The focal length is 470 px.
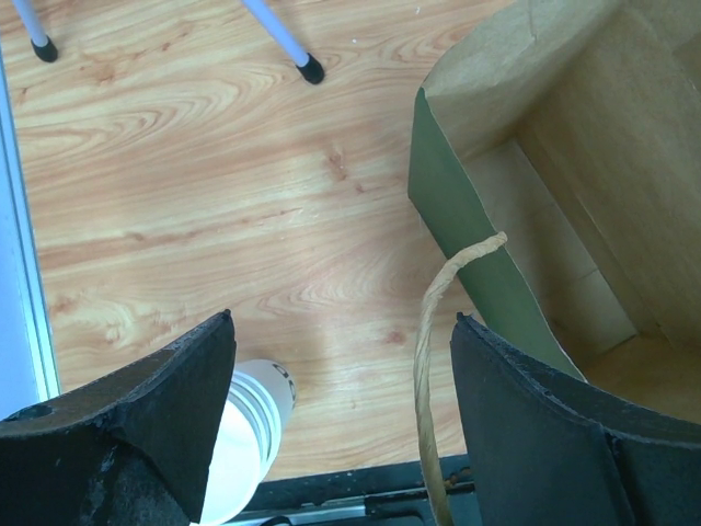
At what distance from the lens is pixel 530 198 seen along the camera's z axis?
16.78 inches

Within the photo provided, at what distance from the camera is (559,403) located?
3.21 inches

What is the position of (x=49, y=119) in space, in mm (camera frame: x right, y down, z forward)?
(-310, -147, 482)

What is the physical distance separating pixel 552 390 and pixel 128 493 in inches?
2.98

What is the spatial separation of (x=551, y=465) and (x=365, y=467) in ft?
1.307

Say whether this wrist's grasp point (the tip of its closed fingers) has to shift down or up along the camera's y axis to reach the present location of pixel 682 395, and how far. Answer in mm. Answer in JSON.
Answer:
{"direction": "down", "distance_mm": 62}

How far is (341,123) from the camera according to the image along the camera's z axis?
44.7cm

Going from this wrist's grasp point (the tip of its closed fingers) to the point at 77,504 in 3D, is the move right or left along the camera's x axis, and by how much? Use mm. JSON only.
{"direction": "left", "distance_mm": 33}

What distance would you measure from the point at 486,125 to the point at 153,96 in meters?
0.338

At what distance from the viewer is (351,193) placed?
0.445m

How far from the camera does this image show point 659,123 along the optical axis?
238mm

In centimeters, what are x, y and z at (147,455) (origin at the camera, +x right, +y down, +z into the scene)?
(-3.5, 3.4, 8.2)

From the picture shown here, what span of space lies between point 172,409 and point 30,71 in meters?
0.542

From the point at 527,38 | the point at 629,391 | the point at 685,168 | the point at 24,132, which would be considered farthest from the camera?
the point at 24,132

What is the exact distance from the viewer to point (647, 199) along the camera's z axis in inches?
11.29

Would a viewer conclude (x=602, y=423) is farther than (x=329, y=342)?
No

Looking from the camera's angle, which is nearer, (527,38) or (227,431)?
(527,38)

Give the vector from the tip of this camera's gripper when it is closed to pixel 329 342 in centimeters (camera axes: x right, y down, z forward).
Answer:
(-1.8, 5.6, 29.7)

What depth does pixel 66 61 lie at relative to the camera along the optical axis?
481 millimetres

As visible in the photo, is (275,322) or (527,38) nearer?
(527,38)

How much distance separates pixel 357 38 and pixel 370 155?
0.363 ft

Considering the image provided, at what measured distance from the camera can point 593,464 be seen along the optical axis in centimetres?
6.5

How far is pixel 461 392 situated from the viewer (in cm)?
13.4

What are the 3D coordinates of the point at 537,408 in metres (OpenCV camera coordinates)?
(0.033, 0.026, 0.084)

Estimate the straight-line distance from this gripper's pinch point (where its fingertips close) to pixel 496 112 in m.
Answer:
0.178

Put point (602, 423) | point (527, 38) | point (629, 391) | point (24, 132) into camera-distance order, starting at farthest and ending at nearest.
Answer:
point (24, 132) → point (629, 391) → point (527, 38) → point (602, 423)

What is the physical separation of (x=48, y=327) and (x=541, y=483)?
536 mm
